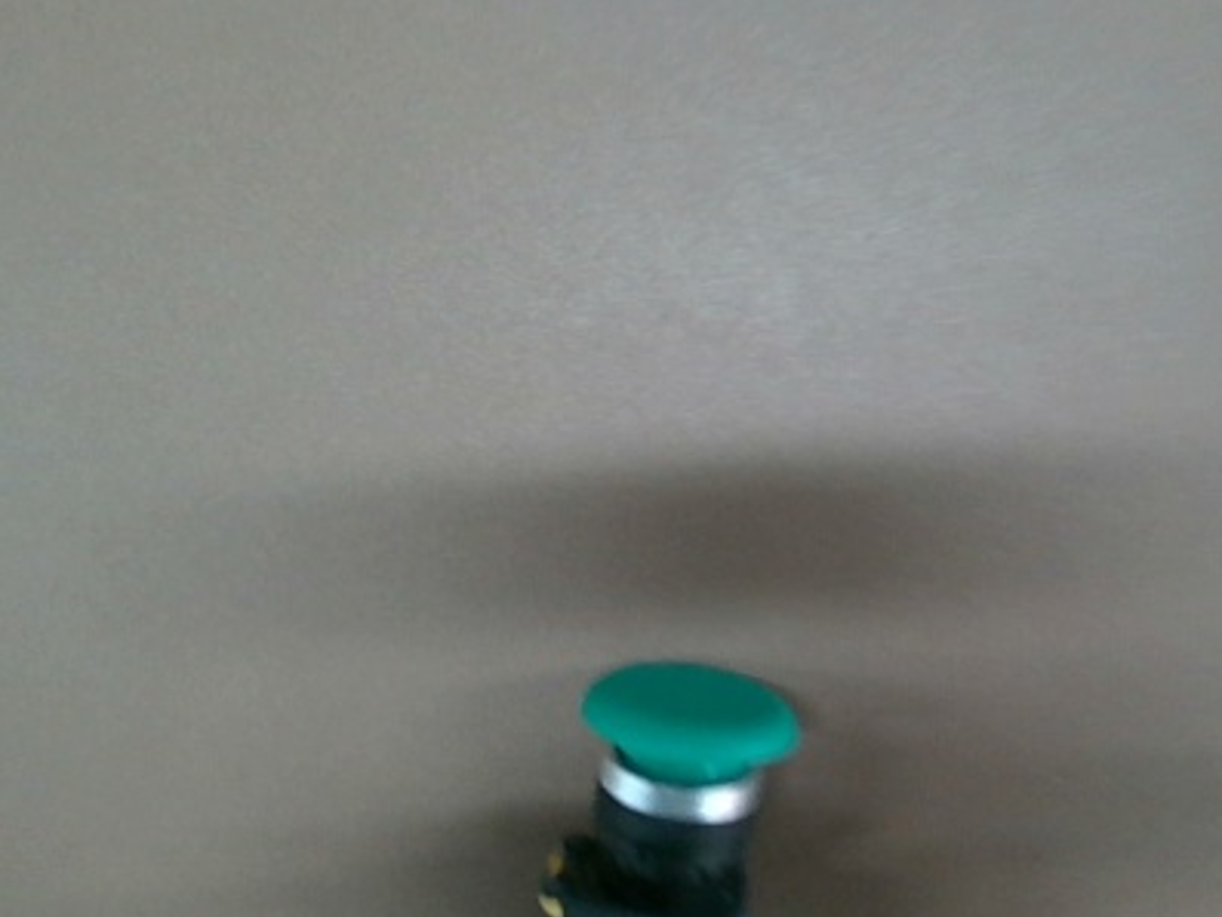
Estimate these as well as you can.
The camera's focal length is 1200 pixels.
the green cap located at (684, 724) width, estimated: 4 cm
